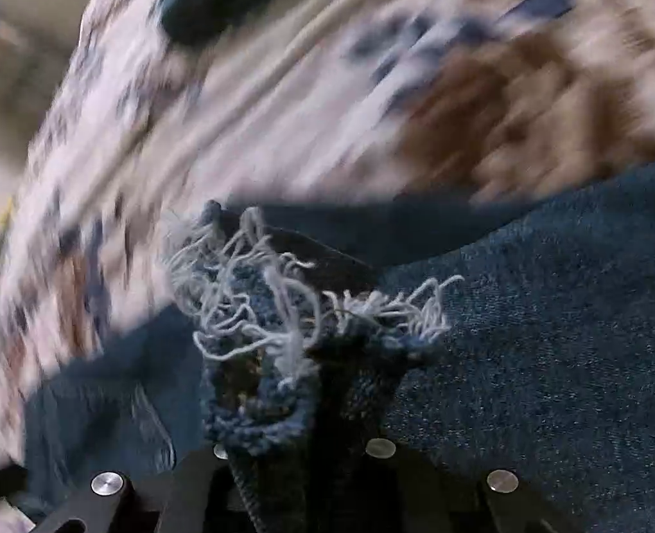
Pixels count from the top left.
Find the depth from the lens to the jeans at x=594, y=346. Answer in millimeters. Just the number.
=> 104
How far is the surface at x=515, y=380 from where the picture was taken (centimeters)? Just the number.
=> 11.2
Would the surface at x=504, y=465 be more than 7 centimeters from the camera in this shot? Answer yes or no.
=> yes
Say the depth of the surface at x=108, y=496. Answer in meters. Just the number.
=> 0.057
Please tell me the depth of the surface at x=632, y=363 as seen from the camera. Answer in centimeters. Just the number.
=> 9.5
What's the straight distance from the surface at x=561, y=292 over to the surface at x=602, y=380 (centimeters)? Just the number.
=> 3.3
